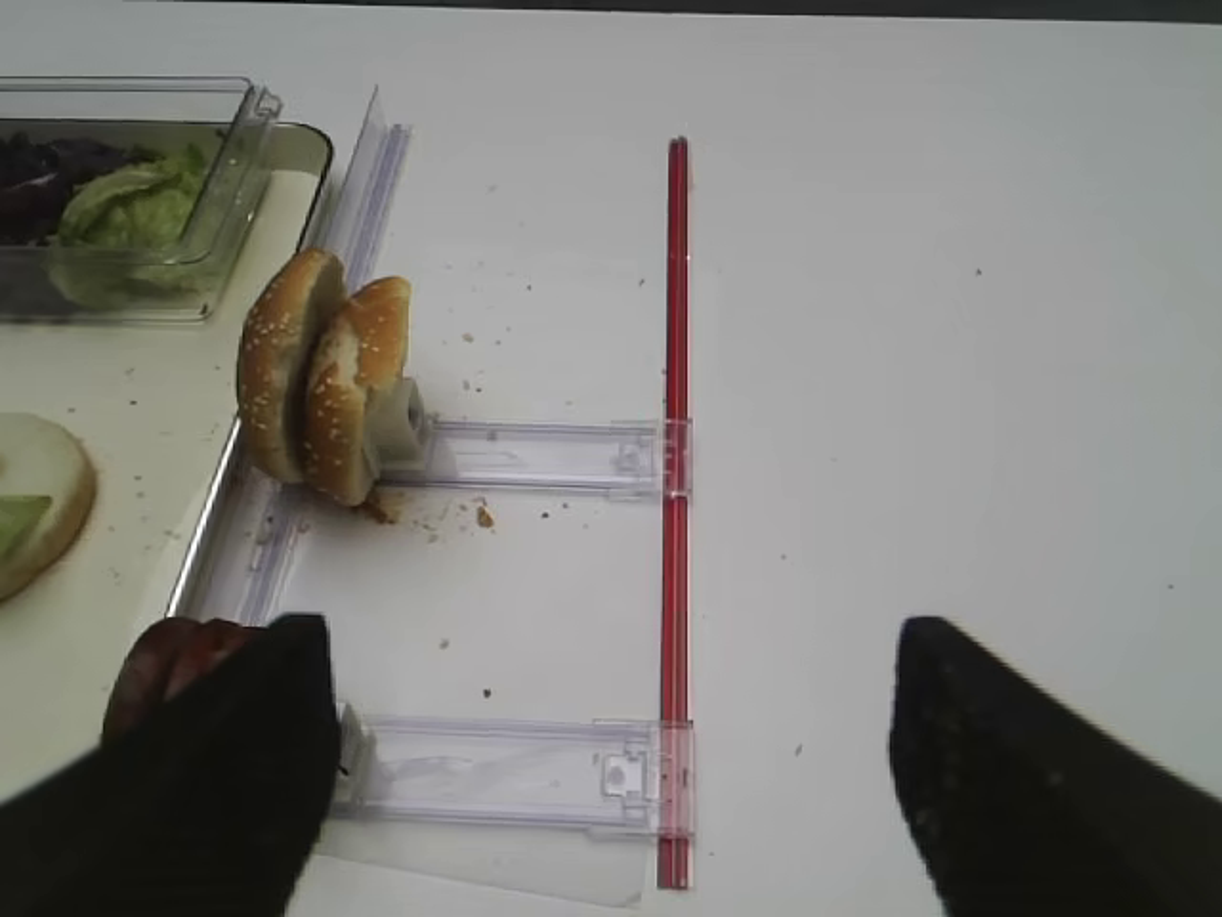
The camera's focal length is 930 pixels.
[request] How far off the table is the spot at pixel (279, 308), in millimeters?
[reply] 99 millimetres
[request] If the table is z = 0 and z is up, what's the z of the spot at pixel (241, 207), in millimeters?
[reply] 20 millimetres
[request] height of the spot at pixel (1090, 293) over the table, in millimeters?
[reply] 0 millimetres
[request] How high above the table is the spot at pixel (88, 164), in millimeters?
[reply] 20 millimetres
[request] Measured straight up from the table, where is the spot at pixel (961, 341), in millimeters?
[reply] 0 millimetres
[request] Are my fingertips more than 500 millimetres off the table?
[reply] no
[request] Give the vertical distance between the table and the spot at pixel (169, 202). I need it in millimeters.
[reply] 20 millimetres
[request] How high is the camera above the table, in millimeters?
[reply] 336 millimetres
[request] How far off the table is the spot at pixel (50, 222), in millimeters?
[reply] 19 millimetres
